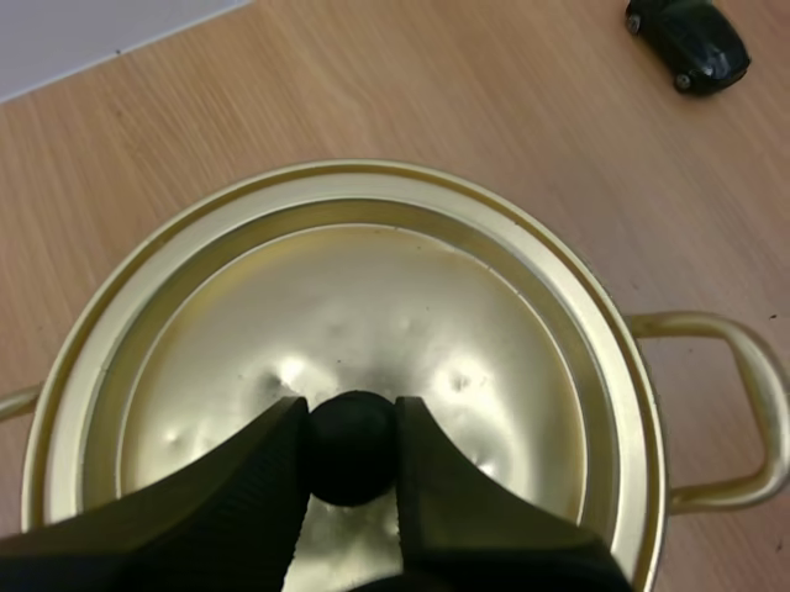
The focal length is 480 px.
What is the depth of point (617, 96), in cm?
24.4
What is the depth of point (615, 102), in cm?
24.3
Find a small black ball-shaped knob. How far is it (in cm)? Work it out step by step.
Pixel: (352, 453)
Endpoints: (349, 392), (349, 506)
Size in pixels = 506 - 392 = 114 px
True size ≈ 2.7 cm
Distance from the camera = focal length * true size / size in pixels = 480 * 2.7 / 114 = 11.4 cm
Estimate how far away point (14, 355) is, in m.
0.216
